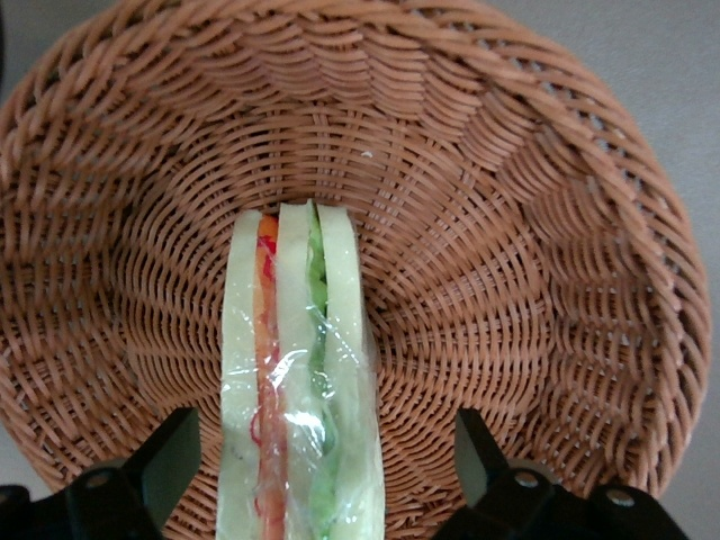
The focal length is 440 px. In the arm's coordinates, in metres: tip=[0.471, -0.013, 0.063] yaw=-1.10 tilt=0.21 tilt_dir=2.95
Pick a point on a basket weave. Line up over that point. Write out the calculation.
Basket weave: at (506, 282)
Where the gripper would land: (330, 415)
Offset right in the picture: about 0.070 m
Offset up in the picture: about 0.038 m
Picture right, in the arm's axes = (cos(yaw), sin(yaw)) = (cos(-1.10), sin(-1.10)) = (0.454, -0.891)
Picture up, in the arm's axes = (-sin(yaw), cos(yaw)) = (0.891, 0.454)
Move = offset right * picture right + offset up * picture up = 0.070 * (0.454, -0.891) + 0.038 * (0.891, 0.454) = (0.066, -0.045) m
Target = tip + move = (0.471, -0.013) + (0.066, -0.045) = (0.537, -0.058) m
Length of the move = sqrt(0.066^2 + (-0.045)^2) = 0.080 m
Lined up to begin with (within 0.02 m)? 0.080 >= 0.02, so no
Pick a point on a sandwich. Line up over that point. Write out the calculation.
Sandwich: at (299, 384)
Where the gripper would land: (330, 415)
Offset right in the picture: about -0.007 m
Offset up in the picture: about 0.023 m
Picture right, in the arm's axes = (cos(yaw), sin(yaw)) = (cos(-1.10), sin(-1.10)) = (0.454, -0.891)
Picture up, in the arm's axes = (-sin(yaw), cos(yaw)) = (0.891, 0.454)
Move = offset right * picture right + offset up * picture up = -0.007 * (0.454, -0.891) + 0.023 * (0.891, 0.454) = (0.017, 0.017) m
Target = tip + move = (0.471, -0.013) + (0.017, 0.017) = (0.488, 0.004) m
Length of the move = sqrt(0.017^2 + 0.017^2) = 0.024 m
Lined up to begin with (within 0.02 m)? 0.024 >= 0.02, so no
